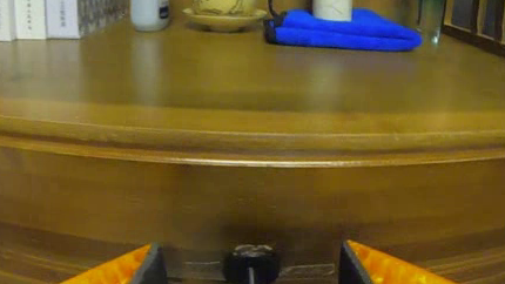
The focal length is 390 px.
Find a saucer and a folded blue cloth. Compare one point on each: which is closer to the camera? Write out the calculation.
Saucer: at (223, 24), depth ≈ 36.8 cm
Folded blue cloth: at (342, 31), depth ≈ 32.9 cm
Compare the depths: 32.9 < 36.8
Closer to the camera: folded blue cloth
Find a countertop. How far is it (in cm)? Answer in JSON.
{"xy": [192, 102], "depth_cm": 18.6}
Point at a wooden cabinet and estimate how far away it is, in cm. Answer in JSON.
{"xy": [238, 202], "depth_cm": 14.9}
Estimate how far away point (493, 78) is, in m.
0.259
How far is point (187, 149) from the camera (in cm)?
15.2
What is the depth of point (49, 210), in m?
0.148
